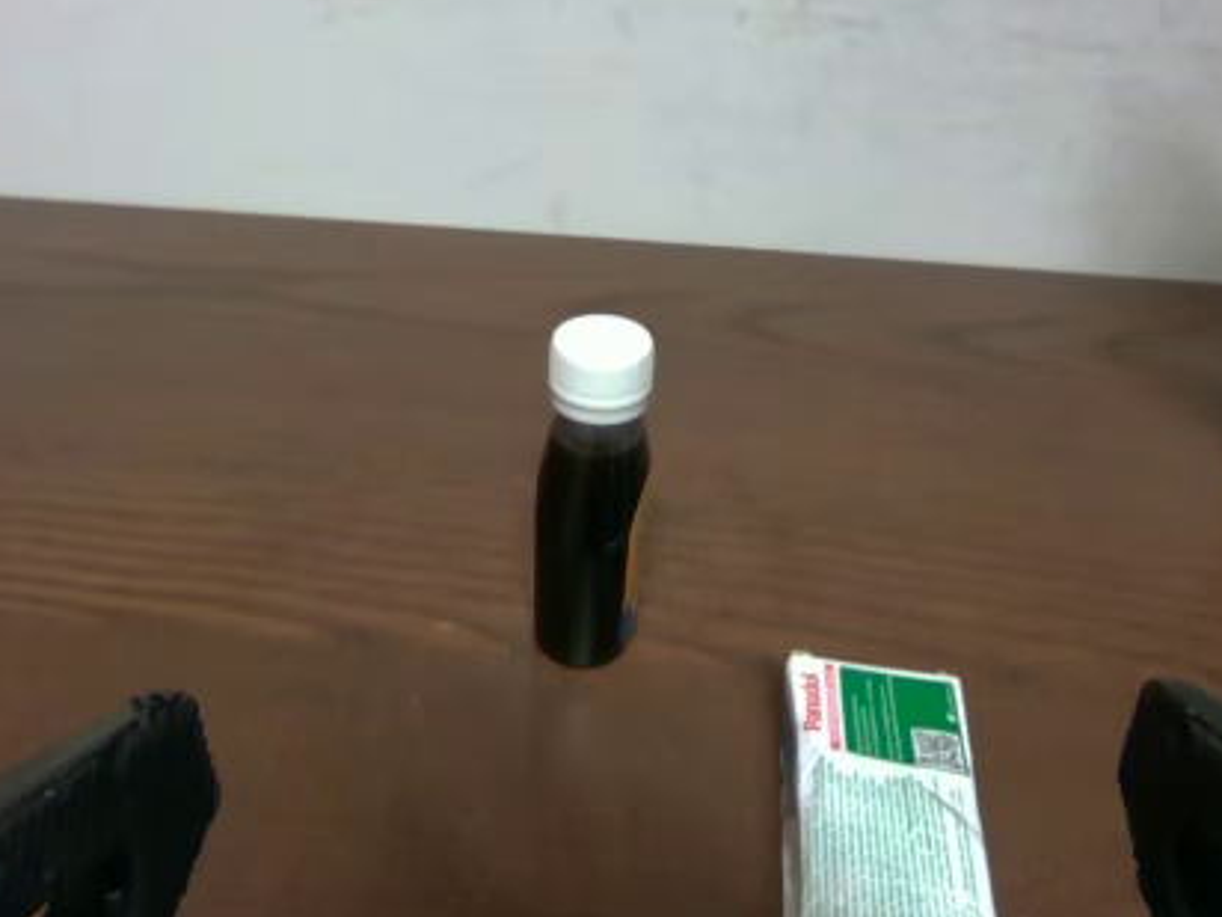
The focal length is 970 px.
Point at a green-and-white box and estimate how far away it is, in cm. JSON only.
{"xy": [885, 850], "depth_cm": 23.4}
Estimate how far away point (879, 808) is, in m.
0.24
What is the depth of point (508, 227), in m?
0.62
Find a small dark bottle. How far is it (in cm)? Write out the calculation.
Position in the image: (594, 470)
Endpoints: (538, 487), (644, 495)
Span in pixels = √((644 - 538)² + (495 - 487)²) = 106 px
True span ≈ 3.2 cm
Depth = focal length × true span / span in pixels = 970 × 3.2 / 106 = 29.3 cm
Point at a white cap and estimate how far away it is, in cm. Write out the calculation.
Position in the image: (600, 342)
Endpoints: (602, 316), (602, 422)
Span in pixels = 422 - 316 = 106 px
True span ≈ 3.1 cm
Depth = focal length × true span / span in pixels = 970 × 3.1 / 106 = 28.4 cm
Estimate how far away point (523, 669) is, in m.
0.32
